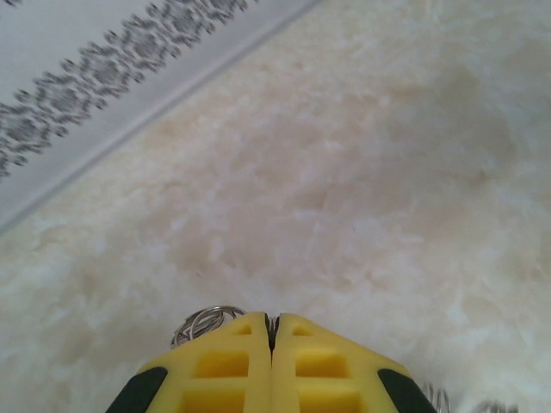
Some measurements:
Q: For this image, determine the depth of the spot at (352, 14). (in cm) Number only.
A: 46.7
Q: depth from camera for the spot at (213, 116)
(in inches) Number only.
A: 16.8
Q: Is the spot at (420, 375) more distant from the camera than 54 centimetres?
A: No.
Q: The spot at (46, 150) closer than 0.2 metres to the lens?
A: No.
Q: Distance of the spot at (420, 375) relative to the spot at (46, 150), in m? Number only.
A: 0.470
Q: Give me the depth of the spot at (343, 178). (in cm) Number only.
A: 32.9
